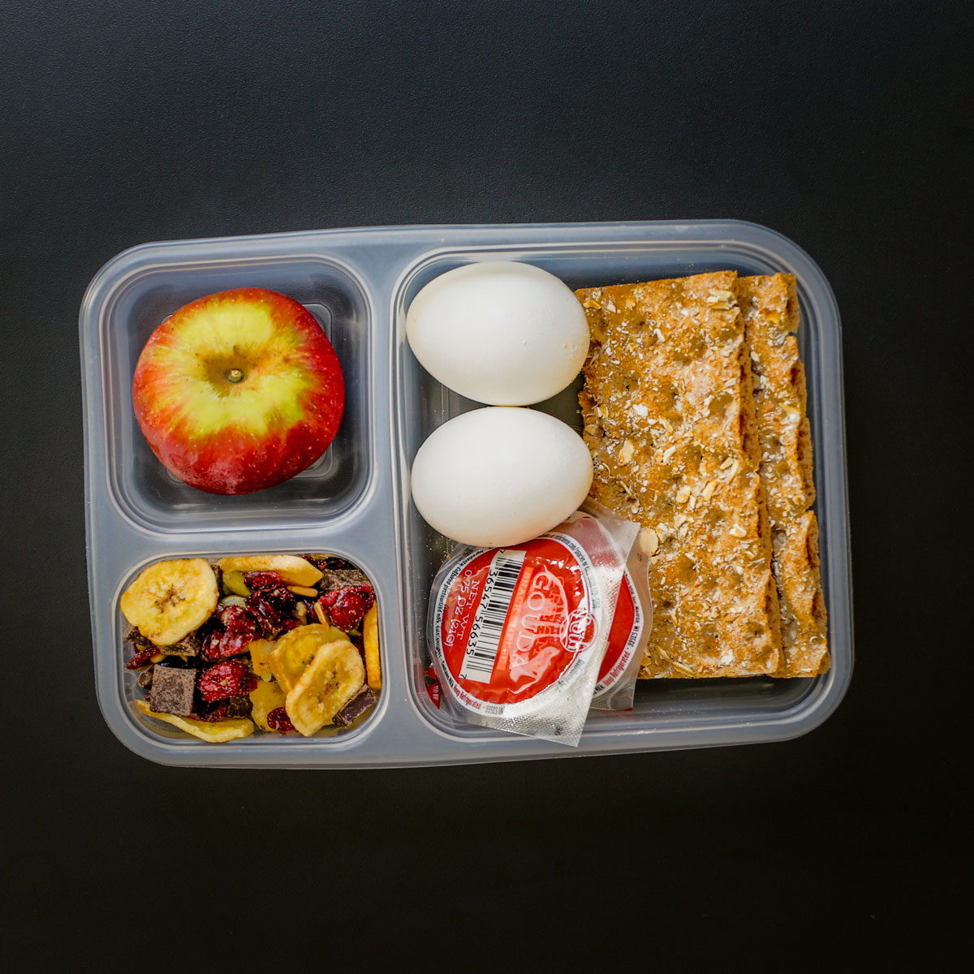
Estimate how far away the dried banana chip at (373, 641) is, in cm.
45.0
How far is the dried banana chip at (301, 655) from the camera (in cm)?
44.4
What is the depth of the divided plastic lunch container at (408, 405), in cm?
45.2
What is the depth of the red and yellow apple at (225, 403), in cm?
43.3
